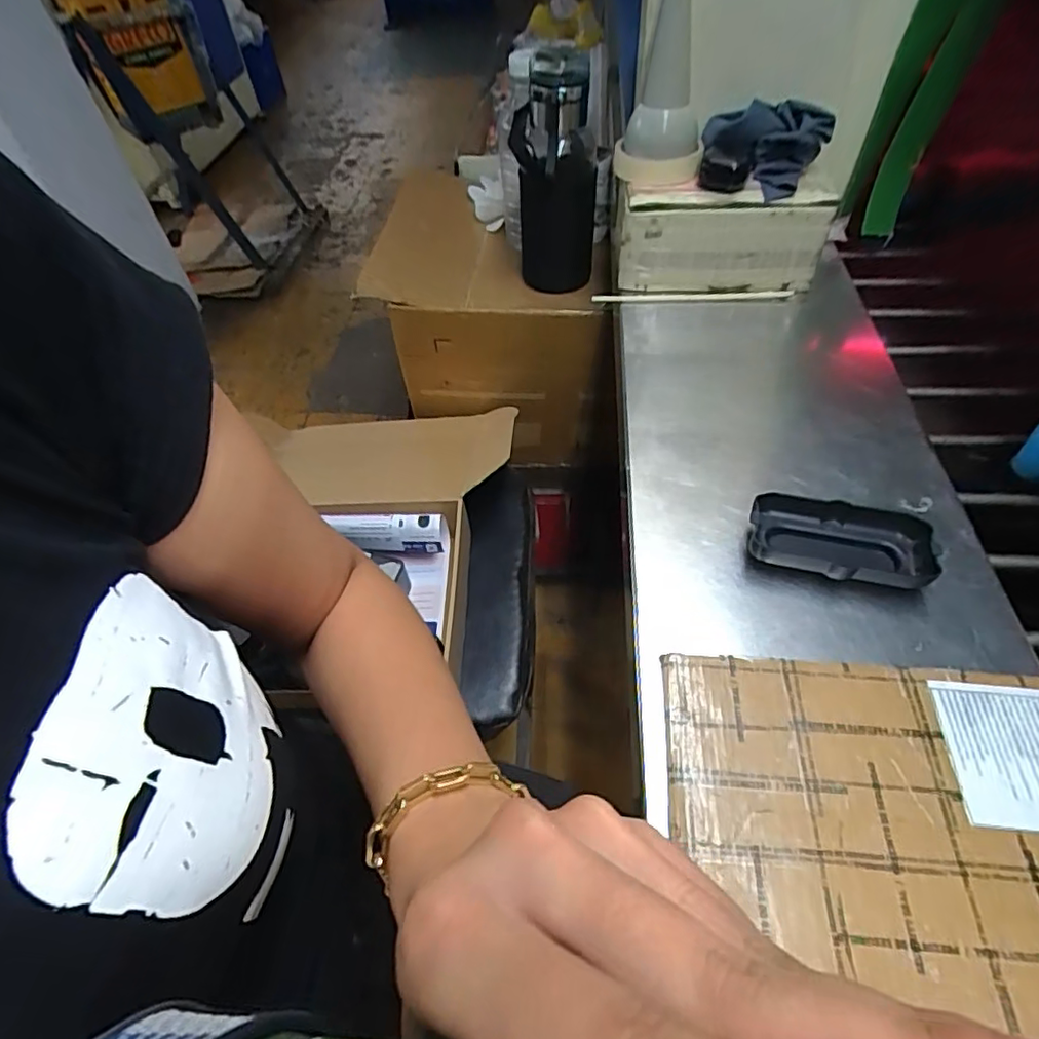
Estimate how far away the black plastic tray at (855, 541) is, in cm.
39.3
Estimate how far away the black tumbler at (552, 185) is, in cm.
70.9
